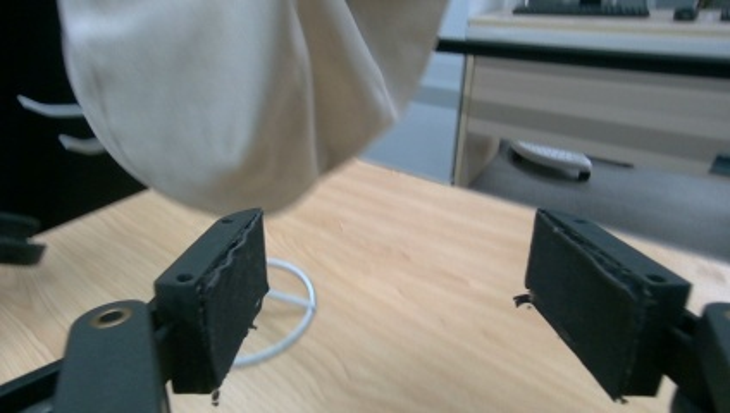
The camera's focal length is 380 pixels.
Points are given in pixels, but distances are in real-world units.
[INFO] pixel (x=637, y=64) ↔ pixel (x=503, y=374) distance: 93 cm
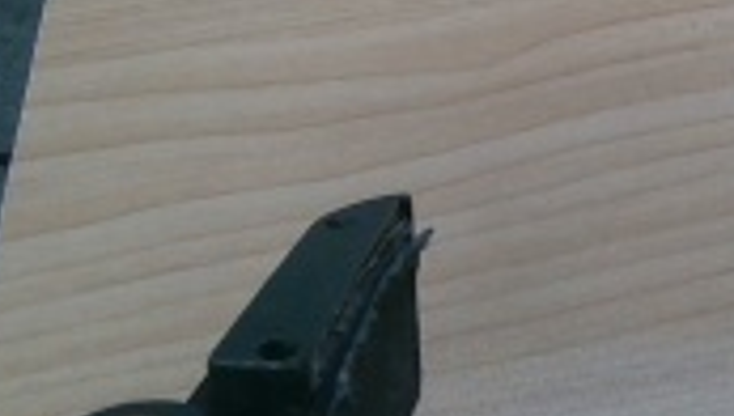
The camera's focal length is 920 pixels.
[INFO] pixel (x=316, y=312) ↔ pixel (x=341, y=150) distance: 11 cm
